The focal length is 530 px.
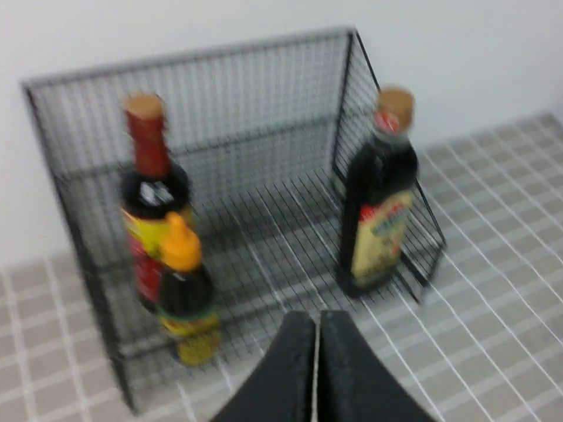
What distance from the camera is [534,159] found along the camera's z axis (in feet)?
2.88

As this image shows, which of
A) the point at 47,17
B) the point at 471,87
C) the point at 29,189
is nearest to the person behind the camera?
the point at 47,17

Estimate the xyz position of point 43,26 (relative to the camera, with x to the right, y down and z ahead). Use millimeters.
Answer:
(-212, -165, 489)

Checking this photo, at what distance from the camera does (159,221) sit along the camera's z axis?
0.47 meters

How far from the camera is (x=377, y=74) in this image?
683mm

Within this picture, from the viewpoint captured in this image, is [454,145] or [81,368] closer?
[81,368]

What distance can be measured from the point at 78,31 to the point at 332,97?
31.2cm

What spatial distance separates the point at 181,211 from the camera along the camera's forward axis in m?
0.47

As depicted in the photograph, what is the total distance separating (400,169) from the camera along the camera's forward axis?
49.9 centimetres

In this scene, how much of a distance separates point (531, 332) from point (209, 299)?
405 mm

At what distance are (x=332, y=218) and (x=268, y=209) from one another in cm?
9.0

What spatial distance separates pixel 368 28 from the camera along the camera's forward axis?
0.63m

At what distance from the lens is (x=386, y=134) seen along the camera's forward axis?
1.574ft

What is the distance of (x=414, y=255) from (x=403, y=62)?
25.3 cm

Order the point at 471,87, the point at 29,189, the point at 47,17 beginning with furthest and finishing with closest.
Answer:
the point at 471,87 > the point at 29,189 > the point at 47,17

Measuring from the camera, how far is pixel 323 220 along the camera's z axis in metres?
0.74

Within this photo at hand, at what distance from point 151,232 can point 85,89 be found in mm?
179

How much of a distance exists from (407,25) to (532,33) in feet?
0.74

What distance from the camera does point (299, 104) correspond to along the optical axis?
67.3 cm

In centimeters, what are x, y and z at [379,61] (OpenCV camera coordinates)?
(12.5, -19.0, 66.9)

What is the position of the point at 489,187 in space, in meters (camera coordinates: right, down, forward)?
(0.328, -0.037, 0.820)

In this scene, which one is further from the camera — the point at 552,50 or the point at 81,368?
the point at 552,50

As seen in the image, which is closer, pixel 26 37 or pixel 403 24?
pixel 26 37
